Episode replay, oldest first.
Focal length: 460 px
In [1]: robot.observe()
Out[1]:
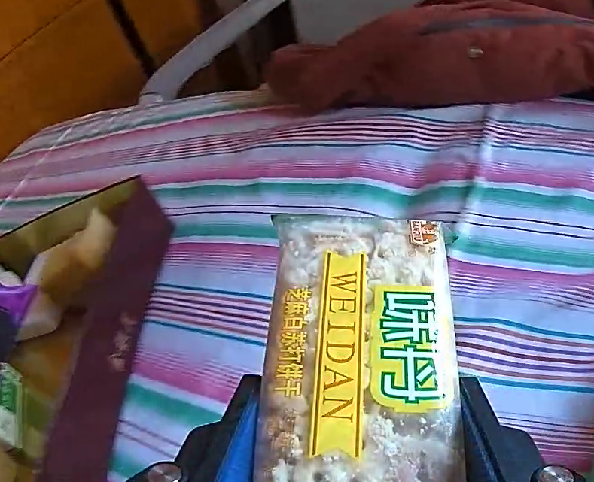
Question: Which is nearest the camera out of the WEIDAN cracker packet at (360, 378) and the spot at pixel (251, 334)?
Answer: the WEIDAN cracker packet at (360, 378)

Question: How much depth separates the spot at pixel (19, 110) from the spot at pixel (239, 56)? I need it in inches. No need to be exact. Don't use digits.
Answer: twenty-one inches

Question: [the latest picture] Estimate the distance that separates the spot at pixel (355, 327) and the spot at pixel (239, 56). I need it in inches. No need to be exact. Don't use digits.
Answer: sixty-one inches

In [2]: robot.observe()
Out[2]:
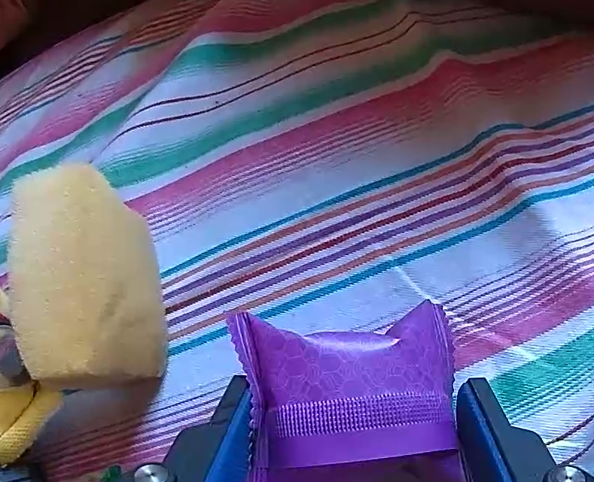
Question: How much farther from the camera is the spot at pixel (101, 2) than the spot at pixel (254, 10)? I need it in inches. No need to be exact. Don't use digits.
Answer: two inches

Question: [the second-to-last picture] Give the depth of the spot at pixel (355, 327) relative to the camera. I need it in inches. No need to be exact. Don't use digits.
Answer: four inches

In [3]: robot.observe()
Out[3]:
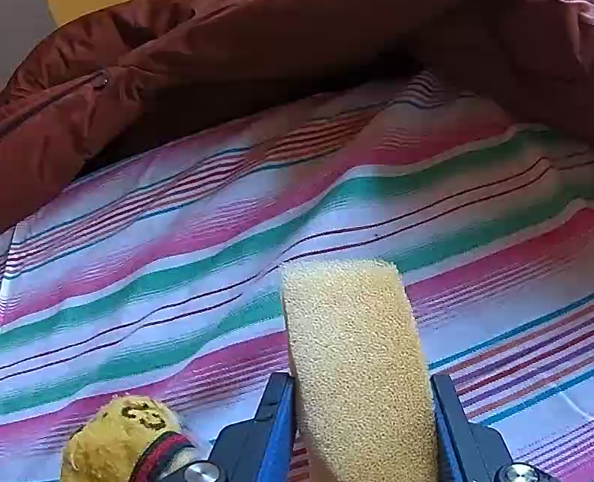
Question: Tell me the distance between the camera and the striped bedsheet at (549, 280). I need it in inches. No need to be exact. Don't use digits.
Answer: seven inches

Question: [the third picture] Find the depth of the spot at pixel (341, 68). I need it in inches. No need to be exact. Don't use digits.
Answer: eleven inches

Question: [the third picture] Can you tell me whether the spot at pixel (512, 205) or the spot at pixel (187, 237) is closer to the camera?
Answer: the spot at pixel (512, 205)

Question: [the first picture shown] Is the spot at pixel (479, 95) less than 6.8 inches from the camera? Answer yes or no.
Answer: no

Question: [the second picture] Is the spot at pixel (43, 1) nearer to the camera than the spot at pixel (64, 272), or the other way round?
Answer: the spot at pixel (64, 272)

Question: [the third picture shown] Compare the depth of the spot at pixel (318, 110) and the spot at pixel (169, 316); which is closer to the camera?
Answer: the spot at pixel (169, 316)

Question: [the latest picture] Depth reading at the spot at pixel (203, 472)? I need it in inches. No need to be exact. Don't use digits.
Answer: three inches

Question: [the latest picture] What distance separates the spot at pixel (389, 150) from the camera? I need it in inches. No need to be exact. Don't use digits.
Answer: nine inches

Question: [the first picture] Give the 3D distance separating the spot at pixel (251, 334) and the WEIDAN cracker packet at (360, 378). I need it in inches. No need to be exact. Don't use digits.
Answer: seven inches

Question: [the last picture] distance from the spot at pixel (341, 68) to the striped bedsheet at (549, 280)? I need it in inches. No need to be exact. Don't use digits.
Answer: seven inches

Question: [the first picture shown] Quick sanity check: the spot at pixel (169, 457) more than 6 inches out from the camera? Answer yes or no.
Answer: yes

